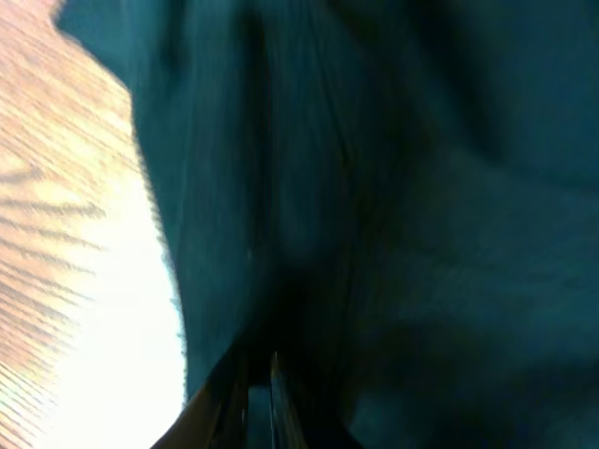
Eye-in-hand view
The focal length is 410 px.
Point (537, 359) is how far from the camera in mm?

150 mm

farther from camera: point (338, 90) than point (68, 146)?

No

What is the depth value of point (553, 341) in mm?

147 mm

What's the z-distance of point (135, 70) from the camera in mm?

151 mm

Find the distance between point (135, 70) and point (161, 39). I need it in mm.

17 mm

